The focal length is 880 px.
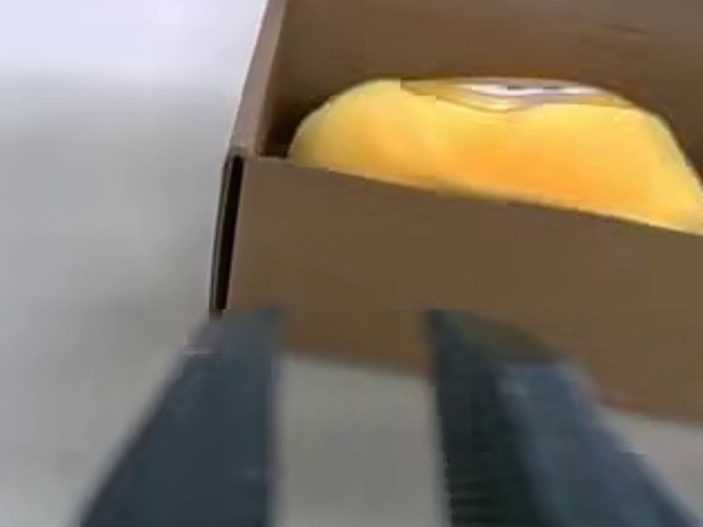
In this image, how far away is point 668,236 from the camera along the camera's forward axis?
183 mm

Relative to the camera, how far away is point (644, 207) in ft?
0.688

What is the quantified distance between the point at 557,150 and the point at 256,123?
7.2cm

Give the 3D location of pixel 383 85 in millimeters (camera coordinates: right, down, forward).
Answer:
(8, -46, 230)

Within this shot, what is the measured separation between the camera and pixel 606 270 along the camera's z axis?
19.0cm

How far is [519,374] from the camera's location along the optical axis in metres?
0.077

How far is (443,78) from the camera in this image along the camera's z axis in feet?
0.849

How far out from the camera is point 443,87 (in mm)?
235

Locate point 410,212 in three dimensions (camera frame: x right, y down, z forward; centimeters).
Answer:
(1.2, -1.1, 18.4)

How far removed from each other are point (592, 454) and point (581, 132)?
161 mm

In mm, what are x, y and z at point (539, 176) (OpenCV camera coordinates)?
(44, -20, 208)

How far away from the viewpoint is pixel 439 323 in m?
0.094

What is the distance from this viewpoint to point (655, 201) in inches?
8.35

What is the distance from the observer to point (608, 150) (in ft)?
0.711

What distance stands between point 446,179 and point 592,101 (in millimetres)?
53
